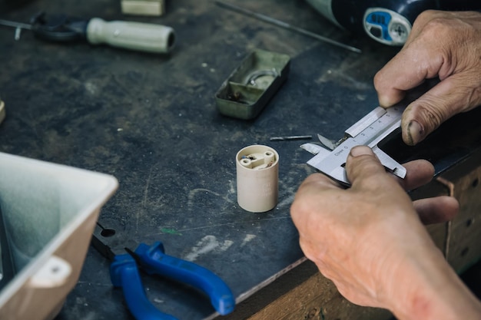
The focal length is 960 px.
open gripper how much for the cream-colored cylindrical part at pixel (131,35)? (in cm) Maybe 3.0 cm.
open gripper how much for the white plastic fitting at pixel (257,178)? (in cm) Maybe 3.7 cm.
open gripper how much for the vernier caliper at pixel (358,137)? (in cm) Maybe 6.5 cm.
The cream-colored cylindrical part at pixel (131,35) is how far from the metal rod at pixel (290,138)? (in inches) Around 9.7 in.
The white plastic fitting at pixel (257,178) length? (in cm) About 6.0 cm, I think.
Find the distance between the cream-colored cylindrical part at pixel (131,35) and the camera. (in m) 1.073 m from the camera.
